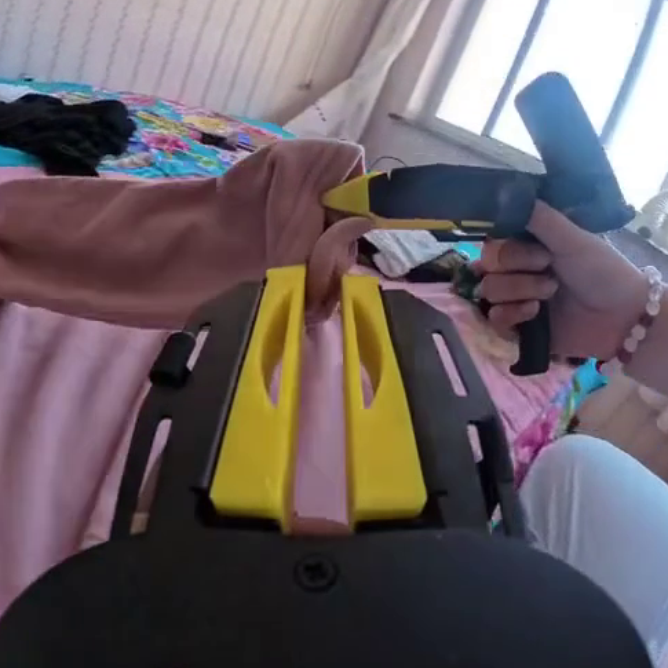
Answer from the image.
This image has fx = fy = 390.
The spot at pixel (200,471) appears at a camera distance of 0.068 meters.
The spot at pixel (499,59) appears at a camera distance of 1.749 meters.
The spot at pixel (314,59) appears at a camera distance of 1.885 meters.
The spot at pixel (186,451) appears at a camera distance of 0.072 meters.
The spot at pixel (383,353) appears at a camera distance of 0.093 meters.
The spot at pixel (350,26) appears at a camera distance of 1.842 meters.
